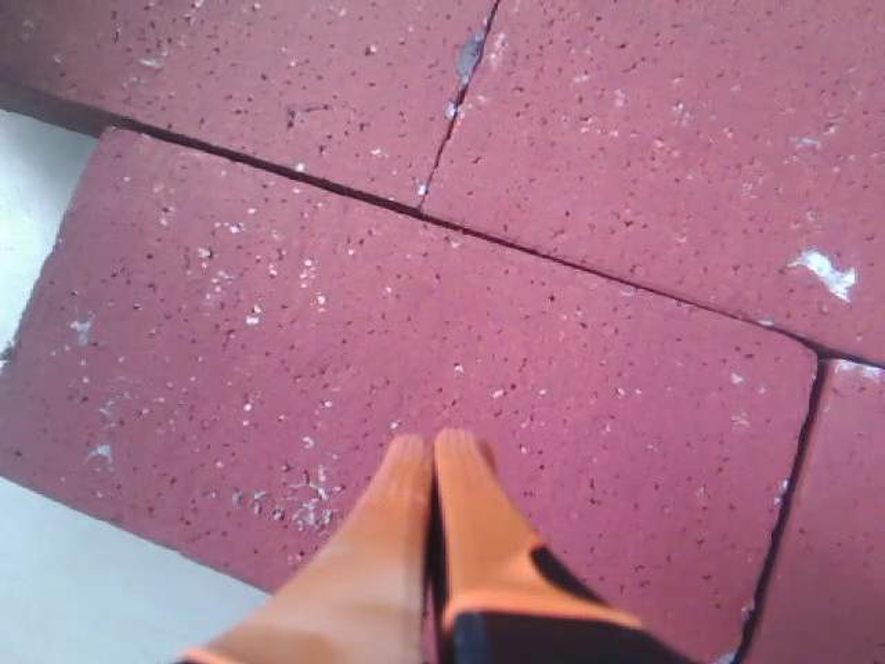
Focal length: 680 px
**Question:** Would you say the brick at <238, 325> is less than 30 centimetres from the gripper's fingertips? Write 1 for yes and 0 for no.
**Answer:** 1

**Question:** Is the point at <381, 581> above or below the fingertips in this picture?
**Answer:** below

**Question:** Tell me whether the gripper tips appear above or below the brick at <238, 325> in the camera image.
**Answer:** below

